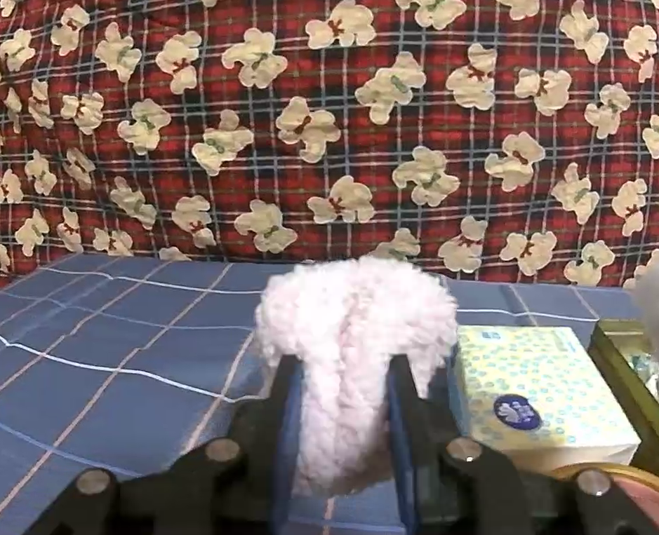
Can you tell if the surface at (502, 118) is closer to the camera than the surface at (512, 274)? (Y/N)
Y.
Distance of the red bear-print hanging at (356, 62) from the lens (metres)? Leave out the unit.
0.429
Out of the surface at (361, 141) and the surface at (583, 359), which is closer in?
surface at (583, 359)
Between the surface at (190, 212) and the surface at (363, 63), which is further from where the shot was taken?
surface at (190, 212)
